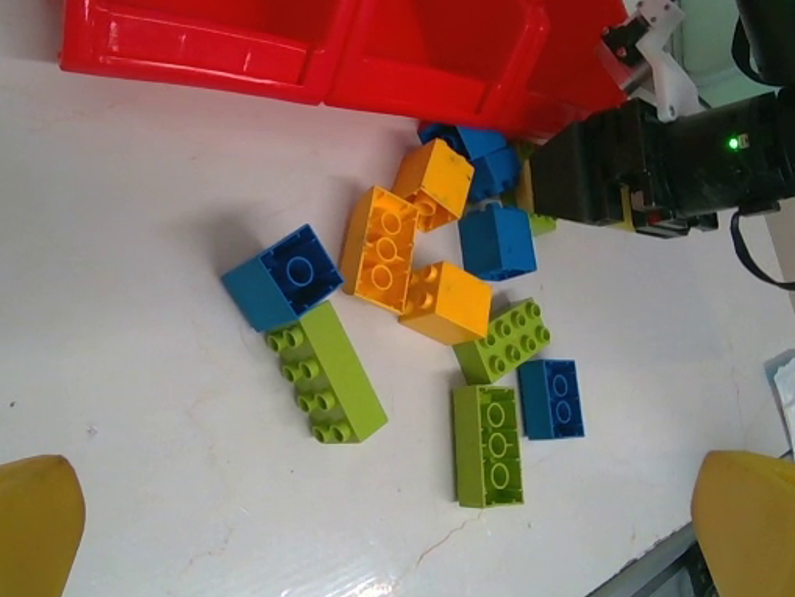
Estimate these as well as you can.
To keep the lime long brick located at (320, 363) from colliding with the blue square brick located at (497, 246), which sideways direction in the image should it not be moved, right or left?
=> Right.
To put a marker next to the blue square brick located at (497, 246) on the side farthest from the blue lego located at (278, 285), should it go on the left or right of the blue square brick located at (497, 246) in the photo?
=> Right.
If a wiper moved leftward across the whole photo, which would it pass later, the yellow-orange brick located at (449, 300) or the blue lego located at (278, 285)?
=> The blue lego.
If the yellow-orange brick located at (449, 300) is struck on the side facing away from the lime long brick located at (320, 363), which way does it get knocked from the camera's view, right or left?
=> Left.
